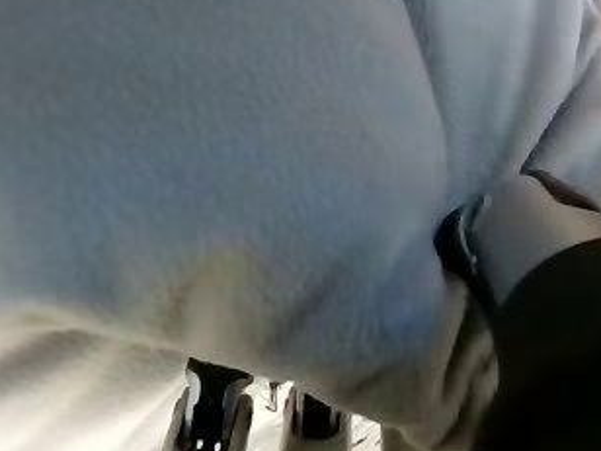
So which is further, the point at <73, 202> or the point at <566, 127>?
the point at <566, 127>
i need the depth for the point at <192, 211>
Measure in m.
0.067 metres
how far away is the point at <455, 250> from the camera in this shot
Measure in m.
0.077 metres
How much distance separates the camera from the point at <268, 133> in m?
0.068 metres
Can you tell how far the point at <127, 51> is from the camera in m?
0.067 metres
